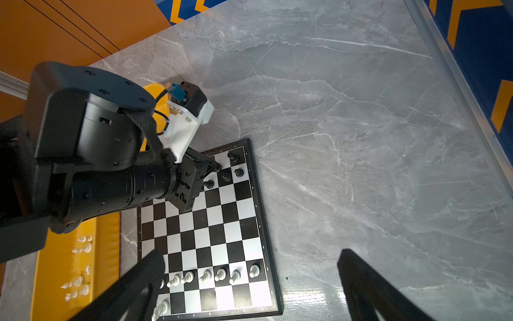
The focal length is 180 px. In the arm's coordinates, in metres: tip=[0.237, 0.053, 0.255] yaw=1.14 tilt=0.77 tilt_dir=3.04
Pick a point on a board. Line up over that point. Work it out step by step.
Board: at (212, 237)
Where the gripper would land: (289, 220)
Gap right in the image ≈ -0.141 m
Gap up in the image ≈ -0.031 m
Image right, in the arm's axes = (cos(yaw), sin(yaw)) = (cos(1.14), sin(1.14)) = (0.418, 0.909)
Image up, in the arm's axes = (-sin(yaw), cos(yaw)) = (-0.909, 0.418)
Move = gap right × image right + gap up × image up = -0.141 × (0.418, 0.909) + (-0.031) × (-0.909, 0.418) = (-0.031, -0.141) m
Goal = tip + move = (0.237, 0.053) + (-0.031, -0.141) = (0.206, -0.088) m
Distance to move = √((-0.031)² + (-0.141)²) = 0.144 m
Lined up before moving (within 0.02 m)? 0.144 ≥ 0.02, so no
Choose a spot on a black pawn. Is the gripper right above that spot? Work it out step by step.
Black pawn: at (234, 156)
Where the gripper would land: (289, 220)
Gap right in the image ≈ -0.100 m
Gap up in the image ≈ 0.112 m
Image right, in the arm's axes = (cos(yaw), sin(yaw)) = (cos(1.14), sin(1.14)) = (0.418, 0.909)
Image up, in the arm's axes = (-sin(yaw), cos(yaw)) = (-0.909, 0.418)
Move = gap right × image right + gap up × image up = -0.100 × (0.418, 0.909) + 0.112 × (-0.909, 0.418) = (-0.144, -0.044) m
Goal = tip + move = (0.237, 0.053) + (-0.144, -0.044) = (0.093, 0.009) m
Distance to move = √((-0.144)² + (-0.044)²) = 0.151 m
Lined up (within 0.02 m)? 0.151 ≥ 0.02, so no
